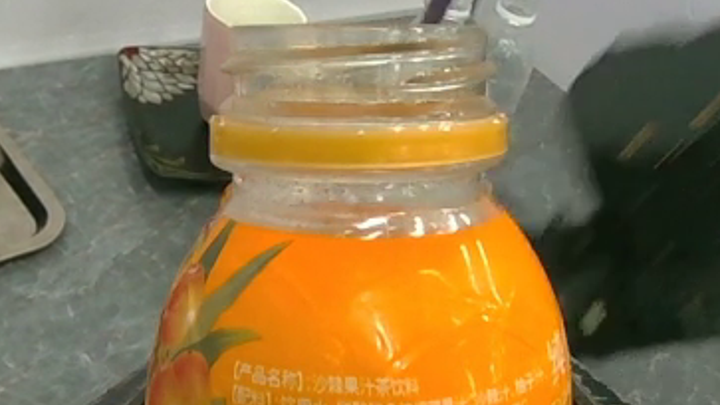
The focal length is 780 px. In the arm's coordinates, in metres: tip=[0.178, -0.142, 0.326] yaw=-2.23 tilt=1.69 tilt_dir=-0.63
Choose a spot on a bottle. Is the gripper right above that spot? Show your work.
Bottle: at (358, 404)
Where the gripper would land: below the picture
Offset right in the picture ≈ -0.011 m
Offset up in the picture ≈ -0.043 m (as if seen from straight overhead; perspective puts the point's pixel above the landing spot)
Picture right, in the arm's axes = (cos(yaw), sin(yaw)) = (cos(-2.23), sin(-2.23)) = (-0.612, -0.790)
Picture up, in the arm's axes = (-sin(yaw), cos(yaw)) = (0.790, -0.612)
Move = offset right × picture right + offset up × picture up = -0.011 × (-0.612, -0.790) + (-0.043) × (0.790, -0.612) = (-0.027, 0.035) m
New position = tip + move = (0.178, -0.142) + (-0.027, 0.035) = (0.151, -0.107) m
Distance to move = √((-0.027)² + 0.035²) = 0.044 m
Lined up (within 0.02 m)? 0.044 ≥ 0.02, so no
